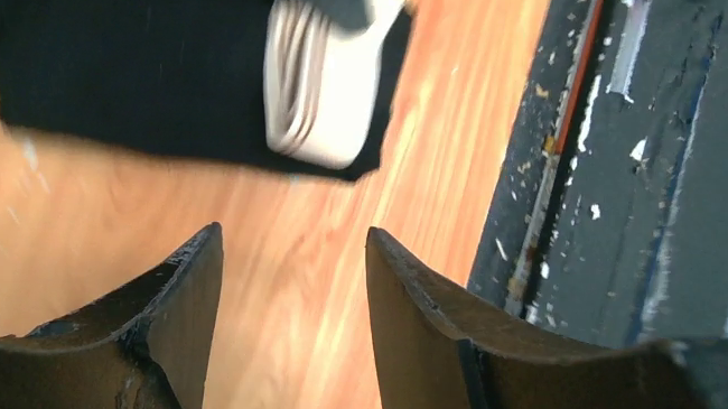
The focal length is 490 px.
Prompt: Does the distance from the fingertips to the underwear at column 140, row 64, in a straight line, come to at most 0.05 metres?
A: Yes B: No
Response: B

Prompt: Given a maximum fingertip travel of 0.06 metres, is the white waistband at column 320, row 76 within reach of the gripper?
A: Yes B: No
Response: B

